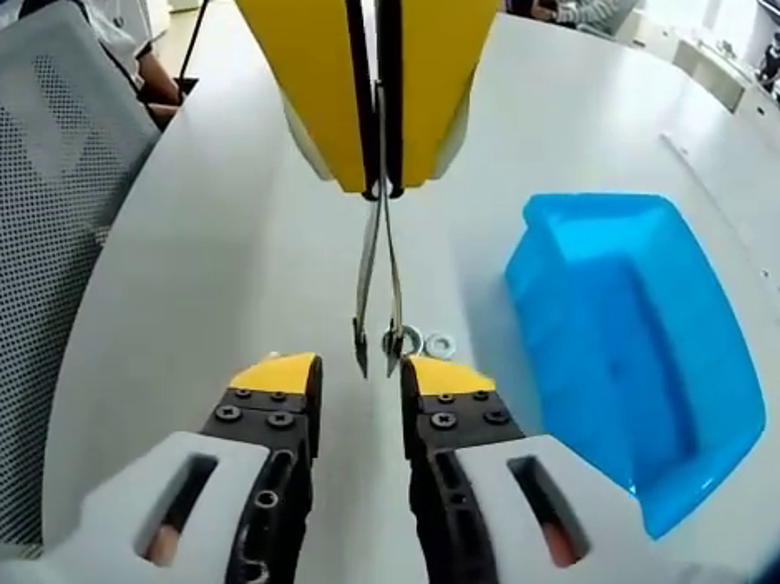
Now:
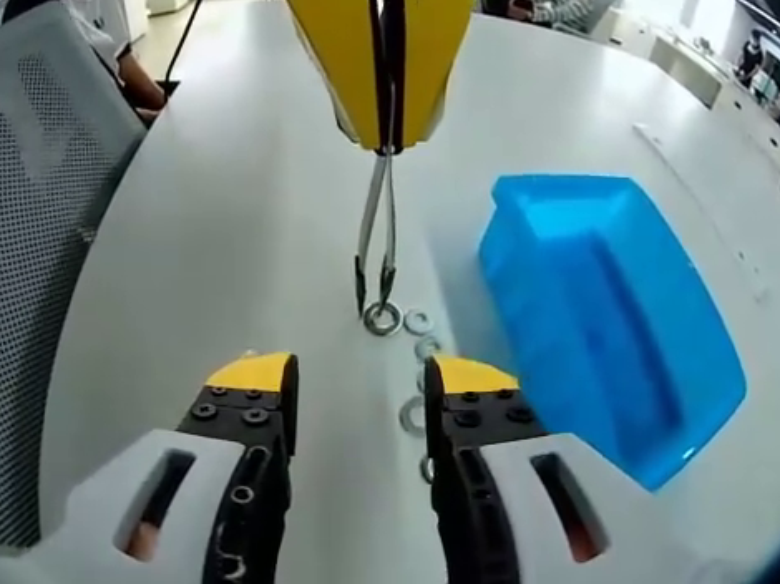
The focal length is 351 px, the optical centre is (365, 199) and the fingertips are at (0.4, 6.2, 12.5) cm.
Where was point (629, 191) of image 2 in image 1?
[661, 209]
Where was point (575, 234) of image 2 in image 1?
[604, 256]
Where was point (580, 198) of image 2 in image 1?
[611, 217]
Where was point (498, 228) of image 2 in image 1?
[527, 249]
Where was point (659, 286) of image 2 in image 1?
[686, 310]
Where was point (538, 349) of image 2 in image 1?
[562, 377]
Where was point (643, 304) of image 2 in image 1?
[669, 330]
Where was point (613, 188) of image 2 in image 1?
[644, 206]
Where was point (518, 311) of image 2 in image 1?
[544, 337]
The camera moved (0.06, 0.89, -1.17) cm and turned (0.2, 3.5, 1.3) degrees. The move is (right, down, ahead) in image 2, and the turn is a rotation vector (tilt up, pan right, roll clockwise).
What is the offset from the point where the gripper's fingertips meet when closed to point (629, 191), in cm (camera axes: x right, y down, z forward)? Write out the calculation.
Same point in image 1: (661, 209)
Lens distortion: too large to triangulate
Depth by eye ≈ 18.7 cm
Right of the camera ≈ 17.7 cm
Down from the camera ≈ -0.5 cm
Offset = (right, down, depth) - fingertips = (17.7, -0.5, 18.7) - (0.4, 6.2, 12.5) = (17.3, -6.7, 6.2) cm
Between the fingers? no
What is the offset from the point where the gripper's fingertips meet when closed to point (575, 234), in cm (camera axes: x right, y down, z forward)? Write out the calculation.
Same point in image 1: (604, 256)
Lens distortion: too large to triangulate
Depth by eye ≈ 20.8 cm
Right of the camera ≈ 14.2 cm
Down from the camera ≈ 2.4 cm
Offset = (right, down, depth) - fingertips = (14.2, 2.4, 20.8) - (0.4, 6.2, 12.5) = (13.8, -3.8, 8.3) cm
Between the fingers? no
